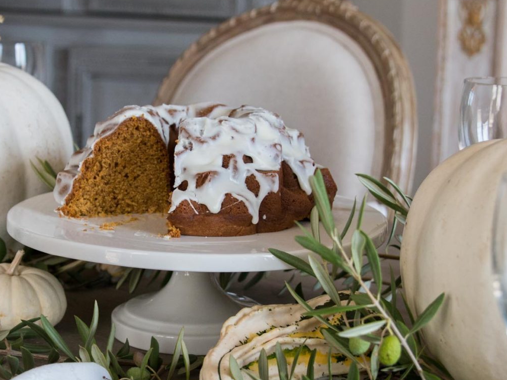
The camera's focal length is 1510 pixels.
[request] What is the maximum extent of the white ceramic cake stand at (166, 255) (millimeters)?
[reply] roughly 279 mm
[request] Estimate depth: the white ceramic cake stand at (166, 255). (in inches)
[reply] roughly 41.6 in
